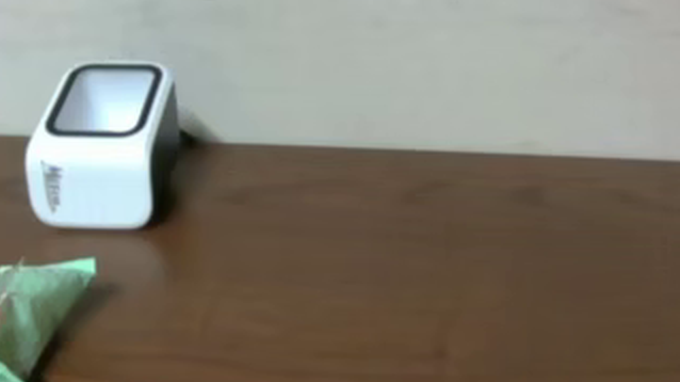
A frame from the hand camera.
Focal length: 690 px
Estimate depth: the point at (320, 107). Measure in metres.
0.606m
Which one is deeper in the image, the point at (538, 353) or the point at (308, 255)?
The point at (308, 255)
How far back from the lens is the point at (261, 88) (metres)?
0.605m
distance from camera to the point at (263, 176) (metres)?
0.574m
How far is the point at (220, 9) from me, looking through this camera (metres)?
0.577m
I'd like the distance from the camera to the point at (527, 62). Measure in metres.
0.569m
